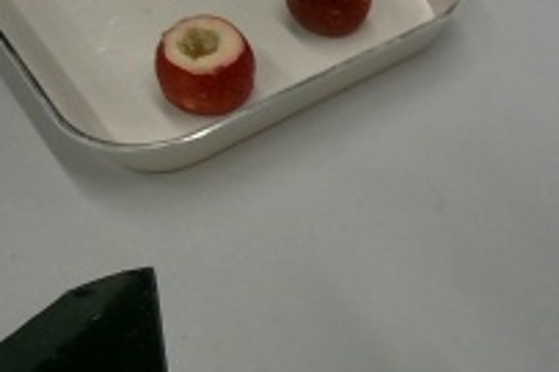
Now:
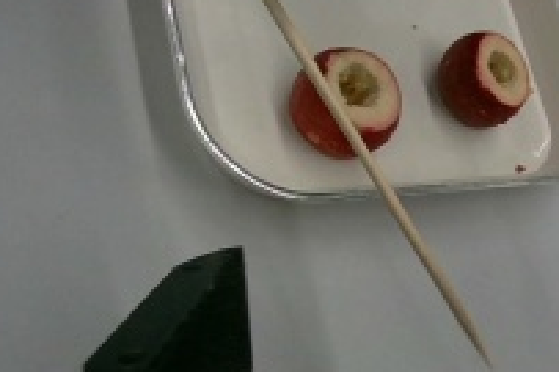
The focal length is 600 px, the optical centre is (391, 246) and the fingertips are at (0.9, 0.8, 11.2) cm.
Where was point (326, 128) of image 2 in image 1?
[187, 85]
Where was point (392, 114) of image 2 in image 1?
[238, 47]
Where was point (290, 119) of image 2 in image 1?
[167, 102]
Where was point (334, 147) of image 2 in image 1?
[207, 100]
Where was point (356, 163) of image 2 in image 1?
[244, 108]
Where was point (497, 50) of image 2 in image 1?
out of view
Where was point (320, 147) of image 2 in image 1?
[201, 109]
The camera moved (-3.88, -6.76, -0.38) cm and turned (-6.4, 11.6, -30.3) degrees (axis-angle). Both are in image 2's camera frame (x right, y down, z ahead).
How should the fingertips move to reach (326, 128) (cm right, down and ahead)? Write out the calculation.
In image 1: (187, 85)
Lens distortion: small
Corrected for the turn = (187, 85) rotated by (6.4, -11.6, 30.3) degrees = (179, -130)
Shift in y = -130 − 128 = -258 px
Pixels from centre = -130 − 246 = -376 px
Depth = (focal length × move down − pixels from centre × move ahead) / shift = (600 × (-6.76) − (-376) × (-0.38)) / (-258) = (-4056 − 142.88) / (-258) = -4198.88 / (-258) = 16.3 cm
Right of the camera = (x − centre x) × depth / focal length = (326 − 391) × 16.3 / 600 = -1.8 cm
Down from the camera = (y − centre y) × depth / focal length = (128 − 246) × 16.3 / 600 = -3.2 cm
From the fingertips = (right, down, depth) − fingertips = (-1.8, -3.2, 16.3) − (0.9, 0.8, 11.2) = (-2.7, -4.0, 5.1) cm
If I closed now, would that point be between the fingertips? no
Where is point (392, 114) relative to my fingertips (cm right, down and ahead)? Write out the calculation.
In image 1: (238, 47)
Lens distortion: small
Corrected for the turn = (238, 47) rotated by (6.4, -11.6, 30.3) degrees = (252, -132)
Shift in y = -132 − 114 = -246 px
Pixels from centre = -132 − 246 = -378 px
Depth = (focal length × move down − pixels from centre × move ahead) / shift = (600 × (-6.76) − (-378) × (-0.38)) / (-246) = (-4056 − 143.64) / (-246) = -4199.64 / (-246) = 17.1 cm
Right of the camera = (x − centre x) × depth / focal length = (392 − 391) × 17.1 / 600 = 0.0 cm
Down from the camera = (y − centre y) × depth / focal length = (114 − 246) × 17.1 / 600 = -3.8 cm
From the fingertips = (right, down, depth) − fingertips = (0.0, -3.8, 17.1) − (0.9, 0.8, 11.2) = (-0.9, -4.6, 5.9) cm
If I closed now, would that point be between the fingertips? no
